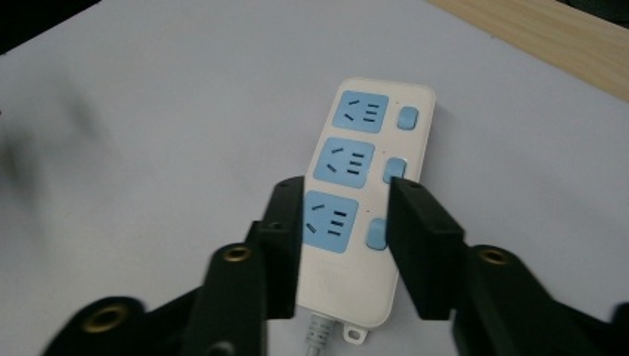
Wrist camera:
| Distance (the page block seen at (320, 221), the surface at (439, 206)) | Not visible |
| depth reading for the surface at (57, 71) | 365 millimeters |
| power strip (x, y) | (364, 193) |
| the surface at (497, 111) depth value | 242 millimeters |
